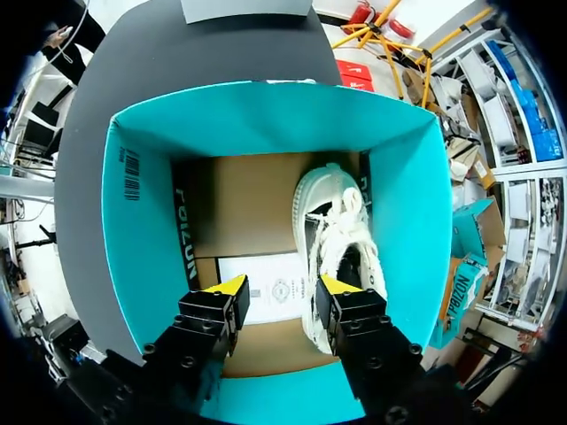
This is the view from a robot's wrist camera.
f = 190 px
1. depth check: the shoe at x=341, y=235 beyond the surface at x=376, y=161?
no
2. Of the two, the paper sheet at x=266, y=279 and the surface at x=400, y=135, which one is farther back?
That would be the paper sheet at x=266, y=279.
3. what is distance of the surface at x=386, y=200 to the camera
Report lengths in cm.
It's about 21.2 centimetres away.
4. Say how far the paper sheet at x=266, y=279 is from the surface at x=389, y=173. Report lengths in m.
Looks like 0.217 metres.
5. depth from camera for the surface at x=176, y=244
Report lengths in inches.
Approximately 7.5 inches.
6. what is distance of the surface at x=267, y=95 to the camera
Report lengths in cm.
Approximately 11.2 centimetres.
